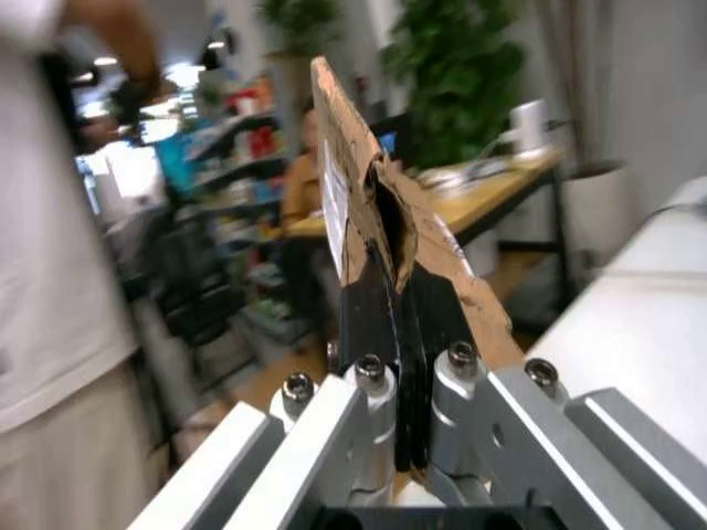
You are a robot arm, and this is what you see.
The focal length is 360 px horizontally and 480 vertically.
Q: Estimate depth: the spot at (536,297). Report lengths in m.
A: 1.901 m
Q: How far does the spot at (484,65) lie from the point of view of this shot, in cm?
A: 229.8 cm
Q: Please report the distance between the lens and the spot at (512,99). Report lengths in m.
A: 2.394 m
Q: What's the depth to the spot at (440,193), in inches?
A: 52.0 in
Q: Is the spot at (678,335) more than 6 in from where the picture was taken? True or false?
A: true
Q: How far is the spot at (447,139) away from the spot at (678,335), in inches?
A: 84.2 in
